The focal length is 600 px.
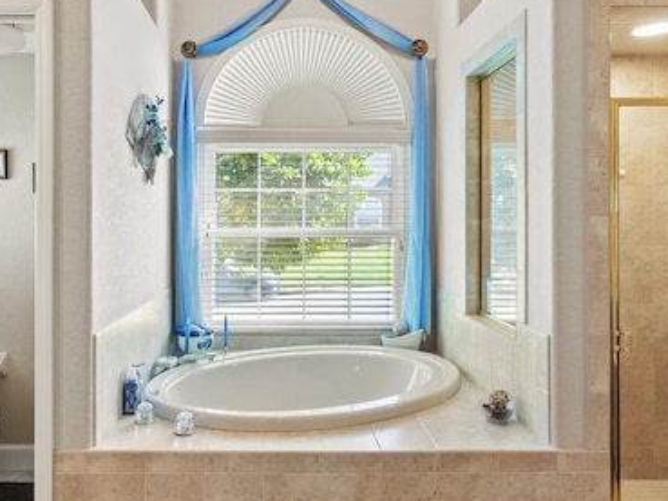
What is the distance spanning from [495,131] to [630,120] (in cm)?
76

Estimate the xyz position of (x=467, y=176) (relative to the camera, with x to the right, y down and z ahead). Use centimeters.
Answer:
(66, -37, 305)

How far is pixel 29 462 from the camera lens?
10.1ft

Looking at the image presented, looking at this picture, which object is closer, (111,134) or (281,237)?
(111,134)

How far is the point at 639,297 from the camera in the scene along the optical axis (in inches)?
87.4

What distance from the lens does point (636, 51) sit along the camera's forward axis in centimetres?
225

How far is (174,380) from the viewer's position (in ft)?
8.65

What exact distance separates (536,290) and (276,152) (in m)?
1.87

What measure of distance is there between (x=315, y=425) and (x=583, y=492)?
3.04 feet

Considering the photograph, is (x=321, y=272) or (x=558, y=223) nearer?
(x=558, y=223)

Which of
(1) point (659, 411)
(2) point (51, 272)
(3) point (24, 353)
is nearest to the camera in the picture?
(2) point (51, 272)

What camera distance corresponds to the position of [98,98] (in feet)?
6.72

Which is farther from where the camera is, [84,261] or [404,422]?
[404,422]

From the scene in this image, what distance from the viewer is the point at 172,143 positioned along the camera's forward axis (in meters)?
3.35

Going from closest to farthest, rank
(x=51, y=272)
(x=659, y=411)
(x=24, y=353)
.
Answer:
1. (x=51, y=272)
2. (x=659, y=411)
3. (x=24, y=353)

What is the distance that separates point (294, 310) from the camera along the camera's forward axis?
3.56 meters

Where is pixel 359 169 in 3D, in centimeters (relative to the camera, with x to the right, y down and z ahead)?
(14, -48, 360)

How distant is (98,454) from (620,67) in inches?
88.5

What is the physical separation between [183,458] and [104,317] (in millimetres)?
585

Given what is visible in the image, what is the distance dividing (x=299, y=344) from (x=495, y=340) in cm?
127

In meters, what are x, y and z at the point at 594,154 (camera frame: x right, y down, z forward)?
(0.86, -0.32, 2.09)

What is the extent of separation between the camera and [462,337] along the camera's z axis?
305 cm

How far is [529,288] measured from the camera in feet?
7.46
